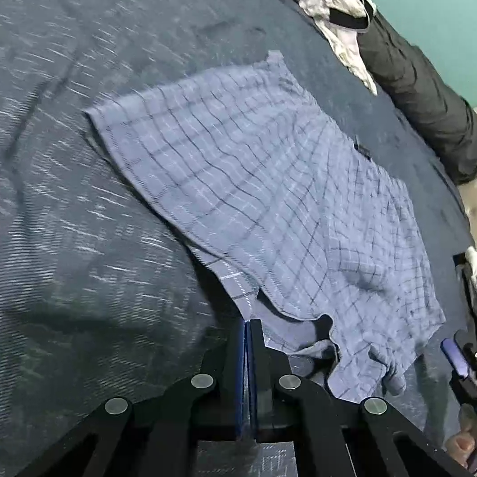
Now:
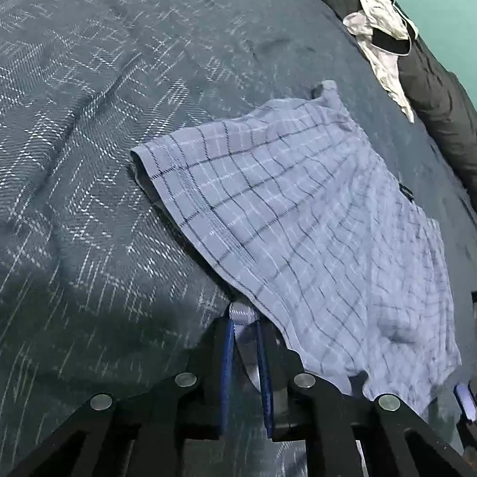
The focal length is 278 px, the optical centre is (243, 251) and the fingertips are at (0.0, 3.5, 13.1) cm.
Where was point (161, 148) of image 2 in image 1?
[107, 108]
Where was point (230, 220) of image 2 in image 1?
[166, 164]
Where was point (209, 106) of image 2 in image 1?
[149, 80]
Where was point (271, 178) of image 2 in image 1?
[206, 131]
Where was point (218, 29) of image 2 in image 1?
[162, 18]
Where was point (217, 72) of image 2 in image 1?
[159, 53]
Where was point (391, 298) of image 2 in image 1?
[351, 243]
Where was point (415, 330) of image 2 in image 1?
[383, 276]
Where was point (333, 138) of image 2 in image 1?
[273, 97]
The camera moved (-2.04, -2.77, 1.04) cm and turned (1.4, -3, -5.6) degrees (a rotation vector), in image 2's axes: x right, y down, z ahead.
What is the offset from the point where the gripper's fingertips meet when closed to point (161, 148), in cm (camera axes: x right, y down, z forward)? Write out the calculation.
In image 1: (107, 108)
Lens distortion: too large to triangulate
Depth ≈ 10.3 cm
Right of the camera ≈ -3.3 cm
Down from the camera ≈ -4.1 cm
From the fingertips = (right, down, depth) - fingertips = (-3.3, -4.1, 10.3) - (0.0, 3.5, 13.1) = (-3.3, -7.6, -2.8) cm
Would the fingertips close on that exact spot? no
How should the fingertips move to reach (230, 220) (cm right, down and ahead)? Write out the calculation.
In image 1: (166, 164)
Lens distortion: too large to triangulate
Depth ≈ 12.1 cm
Right of the camera = (x - centre x) * depth / focal length = (230 - 243) * 12.1 / 278 = -0.6 cm
Down from the camera = (y - centre y) * depth / focal length = (220 - 251) * 12.1 / 278 = -1.3 cm
From the fingertips = (right, down, depth) - fingertips = (-0.6, -1.3, 12.1) - (0.0, 3.5, 13.1) = (-0.6, -4.8, -1.0) cm
Would the fingertips close on that exact spot? no
